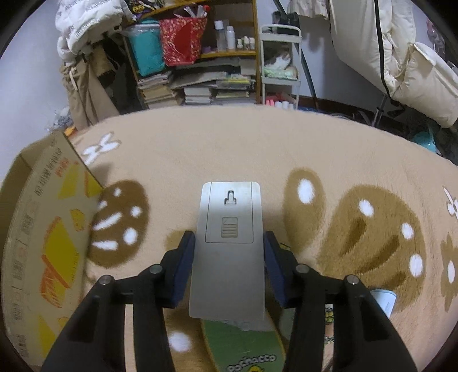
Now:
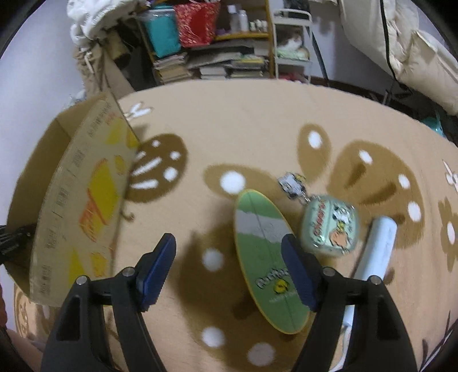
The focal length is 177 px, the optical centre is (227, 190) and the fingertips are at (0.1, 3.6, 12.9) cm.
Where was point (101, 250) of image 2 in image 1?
[68, 314]
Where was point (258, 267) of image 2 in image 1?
[229, 356]
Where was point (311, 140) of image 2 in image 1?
[300, 192]
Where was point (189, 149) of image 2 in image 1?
[151, 204]
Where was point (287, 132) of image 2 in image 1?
[272, 181]
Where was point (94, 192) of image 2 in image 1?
[51, 257]
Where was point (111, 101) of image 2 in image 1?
[63, 145]
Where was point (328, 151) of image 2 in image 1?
[321, 206]
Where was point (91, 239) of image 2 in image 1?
[56, 306]
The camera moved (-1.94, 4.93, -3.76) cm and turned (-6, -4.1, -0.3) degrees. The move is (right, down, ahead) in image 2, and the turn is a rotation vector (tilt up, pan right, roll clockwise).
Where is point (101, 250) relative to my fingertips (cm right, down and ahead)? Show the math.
Same point in image 1: (68, 314)
Lens distortion: too large to triangulate
Depth ≈ 14.6 cm
Right of the camera ≈ -13.6 cm
Down from the camera ≈ 6.5 cm
From the fingertips = (right, down, depth) − fingertips = (-13.6, 6.5, 14.6) − (0.1, 3.6, 12.9) = (-13.7, 2.9, 1.7) cm
If I closed now, would that point be between the fingertips? no
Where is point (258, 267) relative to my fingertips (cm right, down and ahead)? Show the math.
Same point in image 1: (229, 356)
Lens distortion: too large to triangulate
Depth ≈ 14.2 cm
Right of the camera ≈ 2.7 cm
Down from the camera ≈ 6.7 cm
From the fingertips = (right, down, depth) − fingertips = (2.7, 6.7, 14.2) − (0.1, 3.6, 12.9) = (2.6, 3.1, 1.3) cm
If I closed now, would that point be between the fingertips? no
